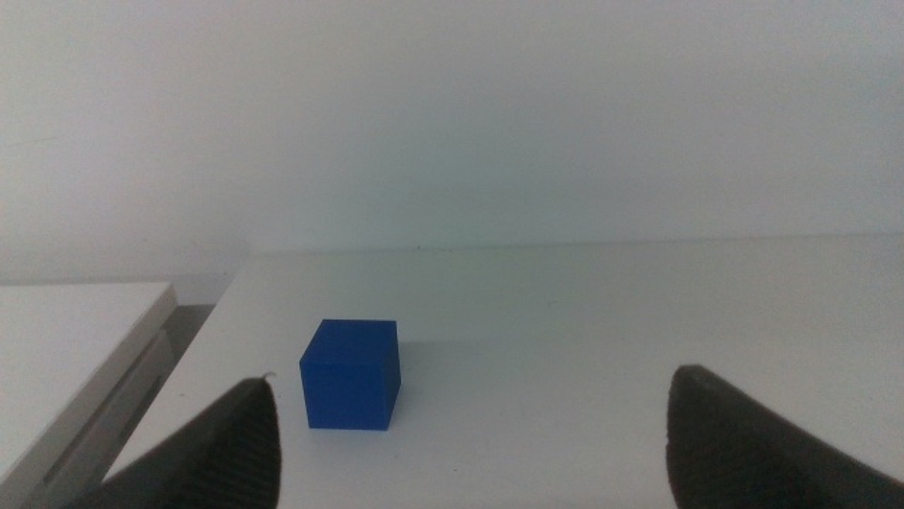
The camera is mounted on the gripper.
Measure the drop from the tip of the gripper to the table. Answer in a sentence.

I'd estimate 198 millimetres.

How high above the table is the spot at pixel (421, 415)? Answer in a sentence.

It's 0 millimetres up.

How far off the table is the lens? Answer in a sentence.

The camera is at 276 millimetres.

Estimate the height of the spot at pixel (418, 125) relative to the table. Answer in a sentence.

It's 126 millimetres up.

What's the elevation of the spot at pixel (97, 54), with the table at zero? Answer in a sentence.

It's 199 millimetres up.

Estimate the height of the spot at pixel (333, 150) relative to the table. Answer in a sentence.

It's 105 millimetres up.

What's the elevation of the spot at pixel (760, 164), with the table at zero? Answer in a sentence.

Its height is 75 millimetres.

